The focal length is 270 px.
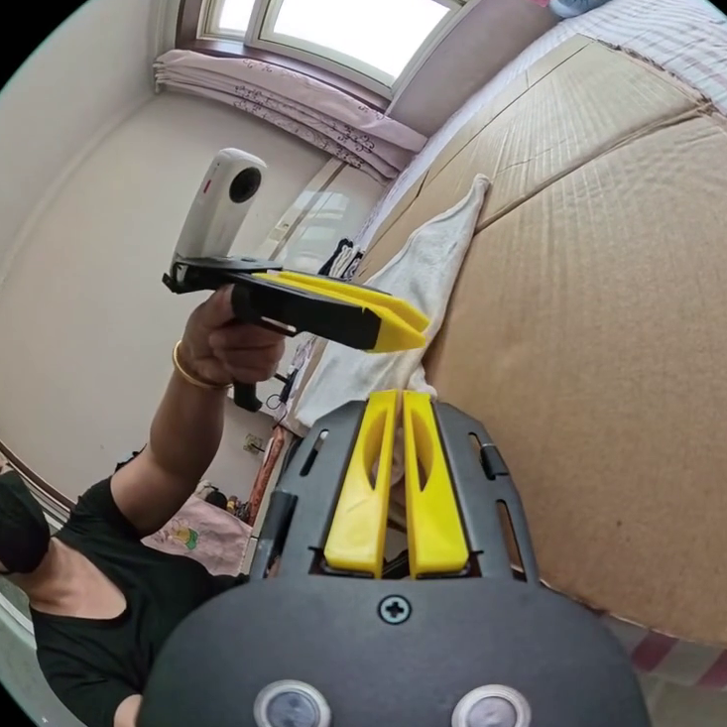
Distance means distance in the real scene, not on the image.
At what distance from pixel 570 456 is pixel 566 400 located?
72 millimetres

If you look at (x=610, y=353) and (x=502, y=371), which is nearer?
(x=610, y=353)

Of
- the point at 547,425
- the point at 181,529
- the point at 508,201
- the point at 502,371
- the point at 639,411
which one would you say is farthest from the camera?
the point at 181,529

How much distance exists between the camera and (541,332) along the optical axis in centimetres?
35.4

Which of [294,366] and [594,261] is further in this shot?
[294,366]

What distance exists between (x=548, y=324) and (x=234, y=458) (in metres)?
5.17

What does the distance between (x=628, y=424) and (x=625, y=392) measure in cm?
3.7

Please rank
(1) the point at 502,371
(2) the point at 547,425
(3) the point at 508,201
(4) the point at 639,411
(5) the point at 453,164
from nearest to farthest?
(4) the point at 639,411 → (2) the point at 547,425 → (1) the point at 502,371 → (3) the point at 508,201 → (5) the point at 453,164

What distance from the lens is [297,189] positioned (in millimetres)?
5338

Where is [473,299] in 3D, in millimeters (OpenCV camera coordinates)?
(240, -148, 573)

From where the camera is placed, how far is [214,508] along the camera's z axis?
10.943 ft

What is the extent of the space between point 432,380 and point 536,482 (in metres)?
0.35

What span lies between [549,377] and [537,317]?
11.1cm

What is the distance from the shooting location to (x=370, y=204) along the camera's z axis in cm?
559.4

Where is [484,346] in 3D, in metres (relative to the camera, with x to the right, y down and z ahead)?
(0.220, -0.035, 0.472)

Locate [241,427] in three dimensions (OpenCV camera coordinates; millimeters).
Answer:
(-2192, 1082, 4556)

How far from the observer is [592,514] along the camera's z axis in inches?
7.17

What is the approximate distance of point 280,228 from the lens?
17.002 ft

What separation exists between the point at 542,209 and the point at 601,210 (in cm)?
16.6

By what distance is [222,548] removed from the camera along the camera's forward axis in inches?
124.53

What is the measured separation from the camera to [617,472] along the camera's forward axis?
0.585 ft

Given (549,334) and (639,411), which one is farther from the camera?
(549,334)

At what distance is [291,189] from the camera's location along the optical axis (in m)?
5.31
